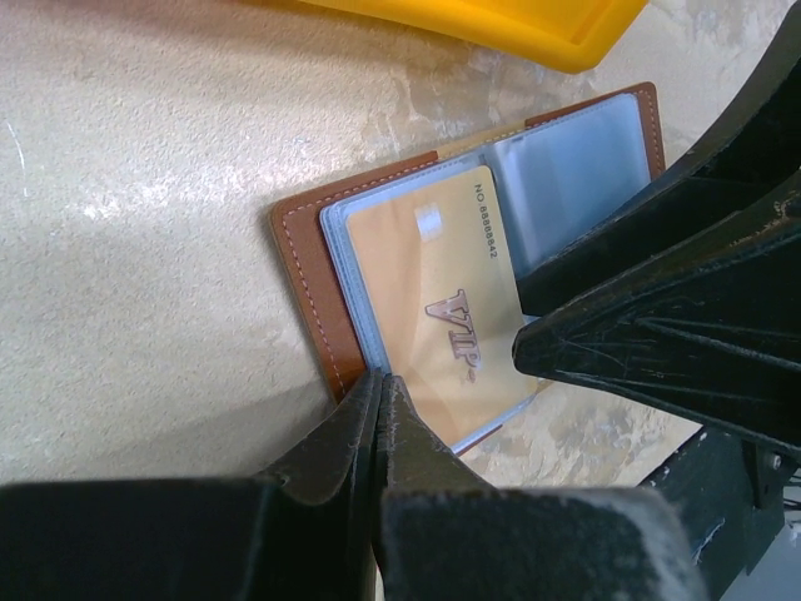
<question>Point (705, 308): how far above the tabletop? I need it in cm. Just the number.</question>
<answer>7.5</answer>
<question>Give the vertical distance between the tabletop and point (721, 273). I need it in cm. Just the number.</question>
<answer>8.0</answer>
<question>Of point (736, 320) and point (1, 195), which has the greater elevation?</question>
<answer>point (736, 320)</answer>
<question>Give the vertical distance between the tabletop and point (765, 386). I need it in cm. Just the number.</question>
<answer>8.3</answer>
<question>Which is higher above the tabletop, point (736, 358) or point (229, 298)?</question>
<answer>point (736, 358)</answer>
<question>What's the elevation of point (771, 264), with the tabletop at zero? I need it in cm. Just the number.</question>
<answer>8.8</answer>
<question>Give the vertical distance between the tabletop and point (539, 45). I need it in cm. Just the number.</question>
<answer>3.2</answer>
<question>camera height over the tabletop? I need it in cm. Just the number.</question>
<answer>13.2</answer>
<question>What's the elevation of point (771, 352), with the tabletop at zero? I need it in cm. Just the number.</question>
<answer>8.6</answer>
